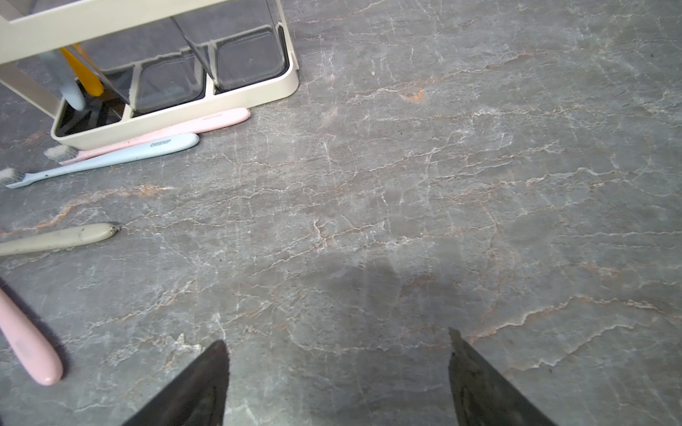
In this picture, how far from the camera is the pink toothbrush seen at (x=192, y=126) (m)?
0.228 m
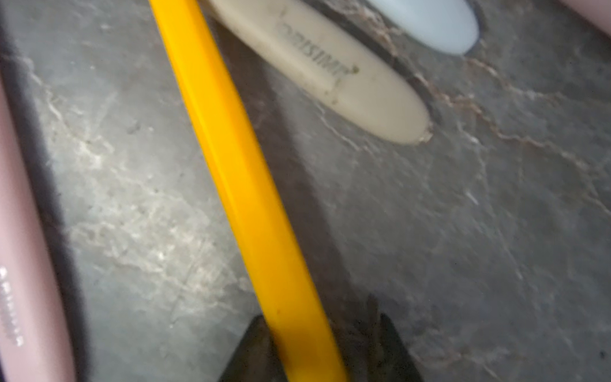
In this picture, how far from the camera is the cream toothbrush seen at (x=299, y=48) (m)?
0.084 m
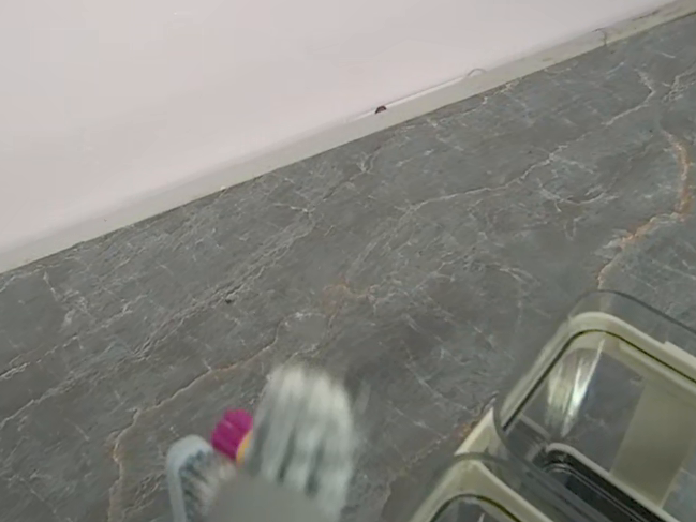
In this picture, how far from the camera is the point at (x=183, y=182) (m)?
0.481 m
